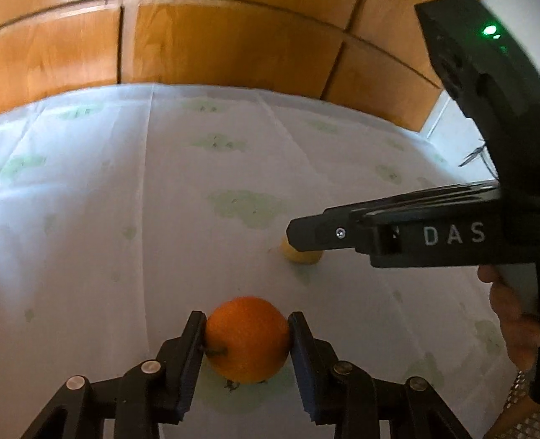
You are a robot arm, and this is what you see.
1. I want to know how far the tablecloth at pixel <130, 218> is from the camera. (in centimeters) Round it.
16 cm
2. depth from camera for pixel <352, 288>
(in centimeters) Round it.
17 cm
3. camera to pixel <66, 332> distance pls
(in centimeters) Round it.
9 cm
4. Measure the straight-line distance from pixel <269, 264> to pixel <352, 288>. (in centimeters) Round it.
6 cm
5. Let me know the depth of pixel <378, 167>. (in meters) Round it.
0.34 m
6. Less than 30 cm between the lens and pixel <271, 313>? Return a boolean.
true
